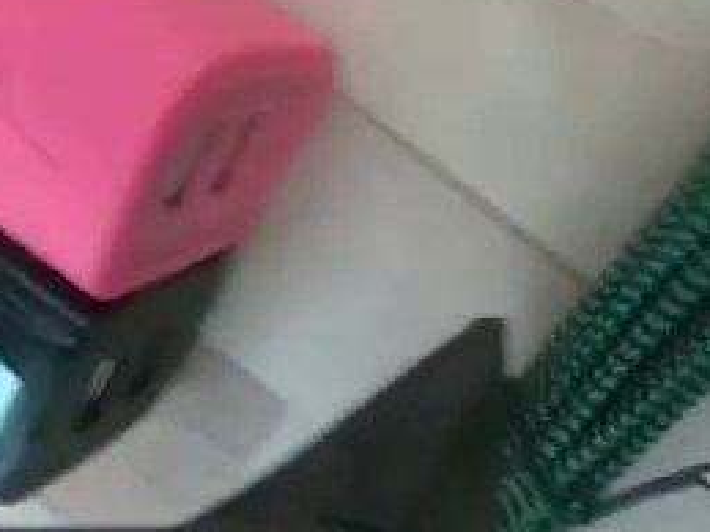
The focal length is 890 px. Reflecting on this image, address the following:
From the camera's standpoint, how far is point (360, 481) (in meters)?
0.07

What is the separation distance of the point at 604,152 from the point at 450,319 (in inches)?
1.13

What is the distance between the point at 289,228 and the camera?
117 mm

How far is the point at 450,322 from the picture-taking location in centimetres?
11.1

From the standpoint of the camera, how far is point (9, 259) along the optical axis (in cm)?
10.0

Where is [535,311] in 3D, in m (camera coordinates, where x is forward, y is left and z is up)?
(0.106, -0.022, -0.006)

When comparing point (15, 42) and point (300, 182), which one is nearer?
point (15, 42)

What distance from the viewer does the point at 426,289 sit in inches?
4.38

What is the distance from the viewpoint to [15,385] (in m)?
0.10

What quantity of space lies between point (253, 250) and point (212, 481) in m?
0.04

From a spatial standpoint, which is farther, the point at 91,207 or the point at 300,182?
the point at 300,182

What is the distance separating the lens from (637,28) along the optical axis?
91 millimetres

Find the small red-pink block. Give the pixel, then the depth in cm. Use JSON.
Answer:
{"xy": [56, 45], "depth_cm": 8.3}

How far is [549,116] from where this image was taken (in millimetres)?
98

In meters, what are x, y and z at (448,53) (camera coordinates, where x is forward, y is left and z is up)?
(0.102, -0.011, 0.024)

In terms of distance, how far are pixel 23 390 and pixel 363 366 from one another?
38 mm

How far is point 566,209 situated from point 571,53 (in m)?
0.02
